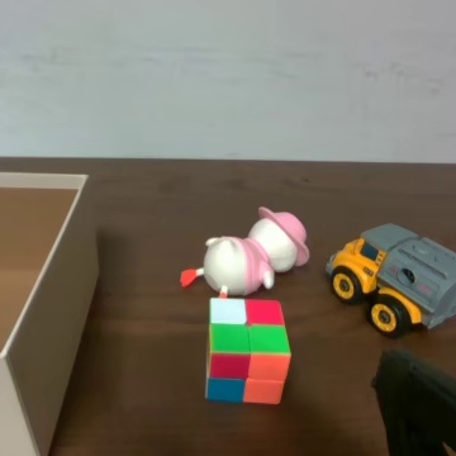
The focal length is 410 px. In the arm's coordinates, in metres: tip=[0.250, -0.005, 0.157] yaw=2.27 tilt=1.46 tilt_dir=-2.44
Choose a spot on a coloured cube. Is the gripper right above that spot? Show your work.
Coloured cube: pixel (250, 347)
Where the gripper would land: below the picture
Offset right in the picture ≈ 0.040 m
Offset up in the picture ≈ 0.117 m
Picture right, in the arm's axes = (cos(yaw), sin(yaw)) = (cos(2.27), sin(2.27)) = (-0.644, 0.765)
Picture up, in the arm's axes = (-sin(yaw), cos(yaw)) = (-0.765, -0.644)
Move = offset right × picture right + offset up × picture up = 0.040 × (-0.644, 0.765) + 0.117 × (-0.765, -0.644) = (-0.115, -0.045) m
Goal = tip + move = (0.250, -0.005) + (-0.115, -0.045) = (0.135, -0.050) m
Distance to move = √((-0.115)² + (-0.045)²) = 0.123 m
Lined up (within 0.02 m)? 0.123 ≥ 0.02, so no
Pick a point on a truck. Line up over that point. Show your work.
Truck: pixel (393, 270)
Where the gripper would land: below the picture
Offset right in the picture ≈ 0.161 m
Offset up in the picture ≈ 0.191 m
Picture right, in the arm's axes = (cos(yaw), sin(yaw)) = (cos(2.27), sin(2.27)) = (-0.644, 0.765)
Picture up, in the arm's axes = (-sin(yaw), cos(yaw)) = (-0.765, -0.644)
Move = offset right × picture right + offset up × picture up = 0.161 × (-0.644, 0.765) + 0.191 × (-0.765, -0.644) = (-0.250, 0.000) m
Goal = tip + move = (0.250, -0.005) + (-0.250, 0.000) = (0.000, -0.005) m
Distance to move = √((-0.250)² + 0.000²) = 0.250 m
Lined up before moving (within 0.02 m)? 0.250 ≥ 0.02, so no
